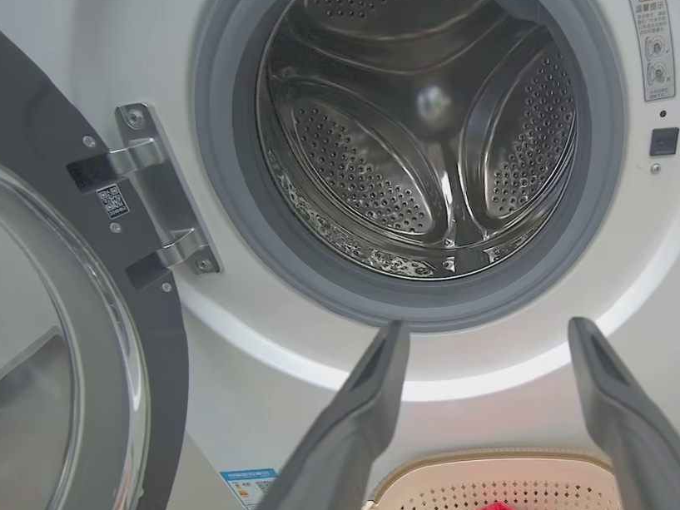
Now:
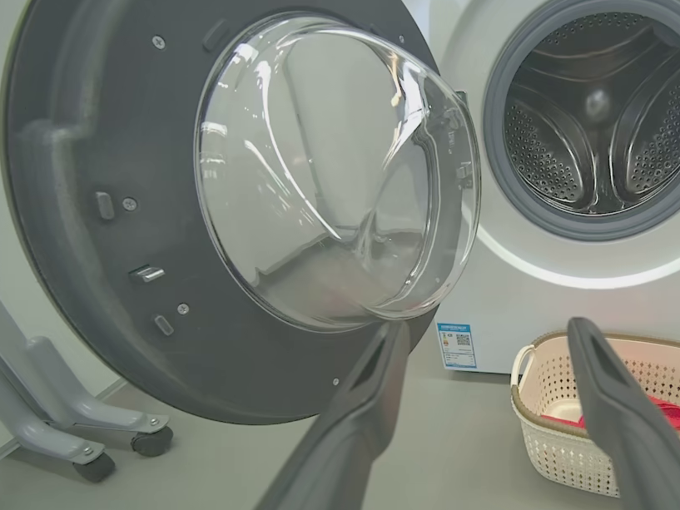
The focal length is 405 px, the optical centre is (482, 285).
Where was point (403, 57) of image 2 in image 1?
out of view
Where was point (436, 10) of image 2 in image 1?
out of view
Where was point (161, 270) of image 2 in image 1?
out of view
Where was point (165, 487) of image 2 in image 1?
out of view
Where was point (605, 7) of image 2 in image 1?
out of view
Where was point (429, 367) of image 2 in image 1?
out of view
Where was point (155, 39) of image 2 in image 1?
out of view
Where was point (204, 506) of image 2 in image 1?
out of view
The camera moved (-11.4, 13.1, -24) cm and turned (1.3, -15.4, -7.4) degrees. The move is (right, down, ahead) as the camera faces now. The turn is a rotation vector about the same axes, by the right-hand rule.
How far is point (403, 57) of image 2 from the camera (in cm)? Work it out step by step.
Same point in image 1: out of view, so can't triangulate
Estimated depth ≈ 38.3 cm
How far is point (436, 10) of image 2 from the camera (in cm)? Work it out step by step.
Same point in image 1: out of view, so can't triangulate
Estimated depth ≈ 53.4 cm
